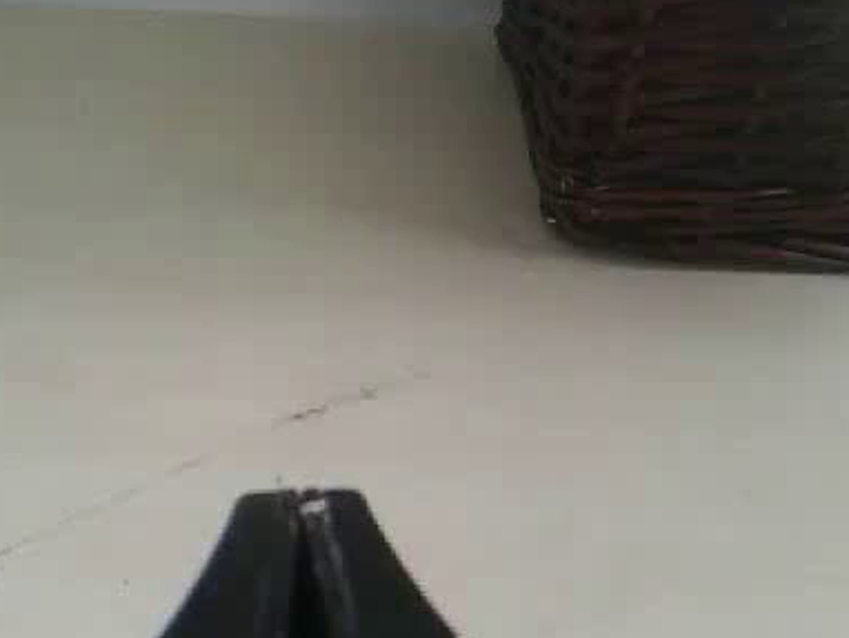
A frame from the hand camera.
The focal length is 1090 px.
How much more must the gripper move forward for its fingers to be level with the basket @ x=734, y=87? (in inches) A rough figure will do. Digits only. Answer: 13
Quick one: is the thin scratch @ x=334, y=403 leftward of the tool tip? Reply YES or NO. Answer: NO.
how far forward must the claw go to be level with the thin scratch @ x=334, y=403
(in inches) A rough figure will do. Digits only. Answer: 10
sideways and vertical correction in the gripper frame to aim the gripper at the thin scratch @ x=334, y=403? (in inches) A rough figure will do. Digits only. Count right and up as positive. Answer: (1, -4)
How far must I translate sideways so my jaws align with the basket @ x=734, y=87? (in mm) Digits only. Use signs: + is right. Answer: 171
